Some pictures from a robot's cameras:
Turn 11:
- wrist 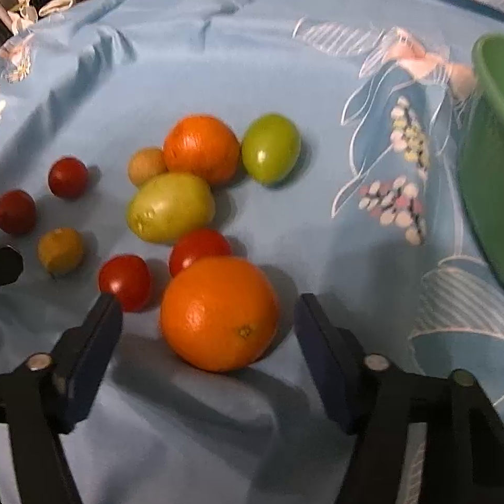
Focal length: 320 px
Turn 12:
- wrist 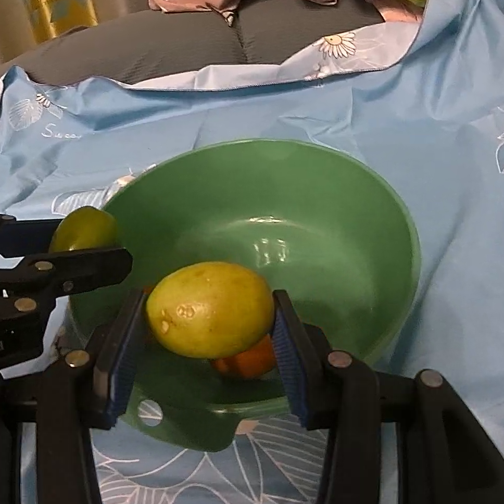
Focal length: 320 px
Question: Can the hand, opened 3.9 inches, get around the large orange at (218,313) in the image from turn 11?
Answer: yes

